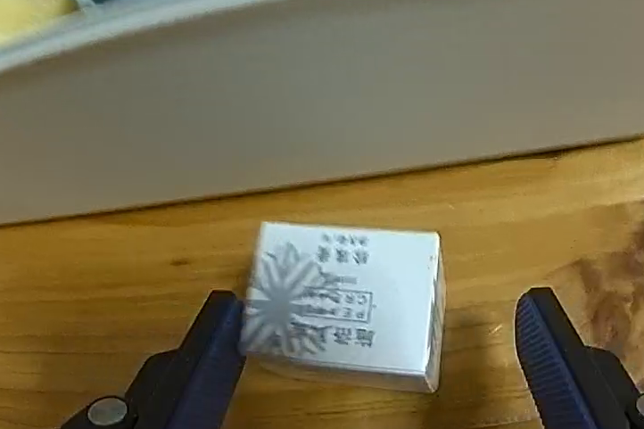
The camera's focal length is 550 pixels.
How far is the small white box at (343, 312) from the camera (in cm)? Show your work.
Physical span ≈ 3.1 cm
Opposite edges: (339, 374), (349, 227)
Apparent span = sqrt((349 - 339)^2 + (374 - 227)^2) = 147 px
Depth = focal length * physical span / apparent span = 550 * 3.1 / 147 = 11.6 cm
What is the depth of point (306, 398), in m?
0.138
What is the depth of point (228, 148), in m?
0.143
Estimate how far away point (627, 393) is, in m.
0.081
